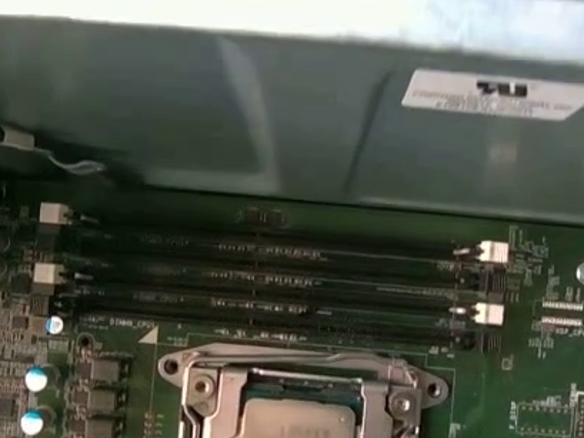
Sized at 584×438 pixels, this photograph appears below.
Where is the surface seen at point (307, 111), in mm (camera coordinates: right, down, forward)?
(3, -21, 115)

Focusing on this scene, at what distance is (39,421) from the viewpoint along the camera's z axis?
190mm

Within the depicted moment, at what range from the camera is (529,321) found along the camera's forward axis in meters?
0.198

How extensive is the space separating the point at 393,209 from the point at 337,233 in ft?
0.071

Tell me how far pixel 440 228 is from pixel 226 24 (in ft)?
0.518

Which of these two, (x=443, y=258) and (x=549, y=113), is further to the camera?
(x=443, y=258)

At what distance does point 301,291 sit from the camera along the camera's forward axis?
0.200 m

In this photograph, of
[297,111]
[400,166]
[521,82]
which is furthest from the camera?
[400,166]

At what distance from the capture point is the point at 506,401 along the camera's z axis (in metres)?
0.195

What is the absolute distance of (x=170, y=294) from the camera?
20.2 centimetres

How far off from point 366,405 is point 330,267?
0.163 feet

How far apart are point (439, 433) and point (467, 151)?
0.112m

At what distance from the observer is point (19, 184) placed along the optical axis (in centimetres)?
21.1

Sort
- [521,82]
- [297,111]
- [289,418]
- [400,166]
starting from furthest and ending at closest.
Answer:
[289,418]
[400,166]
[297,111]
[521,82]

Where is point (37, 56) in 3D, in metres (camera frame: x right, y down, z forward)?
(-0.047, -0.030, 0.109)

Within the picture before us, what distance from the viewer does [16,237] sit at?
0.681 feet

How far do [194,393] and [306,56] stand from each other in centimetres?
13.7

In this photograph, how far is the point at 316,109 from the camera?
113 millimetres

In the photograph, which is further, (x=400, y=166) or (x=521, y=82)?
(x=400, y=166)

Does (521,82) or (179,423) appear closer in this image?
(521,82)

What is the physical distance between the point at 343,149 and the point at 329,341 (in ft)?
0.276

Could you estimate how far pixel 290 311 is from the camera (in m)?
0.200

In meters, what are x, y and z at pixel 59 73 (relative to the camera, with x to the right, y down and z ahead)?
(-0.046, -0.029, 0.116)
